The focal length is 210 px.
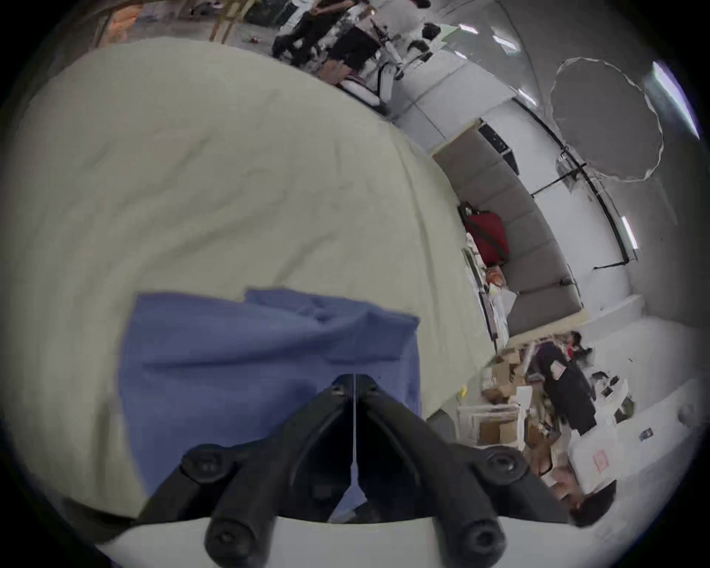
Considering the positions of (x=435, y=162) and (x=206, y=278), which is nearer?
(x=206, y=278)

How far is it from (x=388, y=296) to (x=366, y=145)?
1.171 ft

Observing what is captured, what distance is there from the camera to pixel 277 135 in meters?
0.222

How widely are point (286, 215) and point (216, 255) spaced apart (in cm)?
8.0

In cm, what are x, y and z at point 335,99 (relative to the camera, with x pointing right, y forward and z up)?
(-5.5, 43.6, 51.8)

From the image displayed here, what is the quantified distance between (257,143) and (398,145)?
0.561 m

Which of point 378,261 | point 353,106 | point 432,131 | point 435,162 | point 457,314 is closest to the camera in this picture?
point 378,261

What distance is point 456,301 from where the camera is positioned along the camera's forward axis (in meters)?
0.394

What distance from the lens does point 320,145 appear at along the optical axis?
0.902 feet

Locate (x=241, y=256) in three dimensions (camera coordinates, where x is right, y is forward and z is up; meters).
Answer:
(-0.088, 0.146, 0.022)

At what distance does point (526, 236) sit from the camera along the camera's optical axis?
70.3 cm

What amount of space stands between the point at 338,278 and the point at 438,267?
0.253m

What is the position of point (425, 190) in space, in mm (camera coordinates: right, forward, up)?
(198, 540, 267)

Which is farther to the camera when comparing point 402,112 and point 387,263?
point 402,112

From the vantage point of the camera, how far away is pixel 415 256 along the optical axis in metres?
0.335

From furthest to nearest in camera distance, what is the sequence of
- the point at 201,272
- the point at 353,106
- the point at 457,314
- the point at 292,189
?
the point at 353,106 → the point at 457,314 → the point at 292,189 → the point at 201,272

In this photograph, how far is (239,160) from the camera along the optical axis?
0.558ft

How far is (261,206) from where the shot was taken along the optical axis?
172 millimetres

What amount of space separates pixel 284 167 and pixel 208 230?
0.126 metres

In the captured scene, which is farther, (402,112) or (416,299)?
(402,112)

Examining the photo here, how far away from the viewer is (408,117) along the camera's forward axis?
2440 mm

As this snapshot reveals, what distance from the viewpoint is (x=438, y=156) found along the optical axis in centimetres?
106.0

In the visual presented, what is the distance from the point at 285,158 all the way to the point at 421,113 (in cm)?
328.5
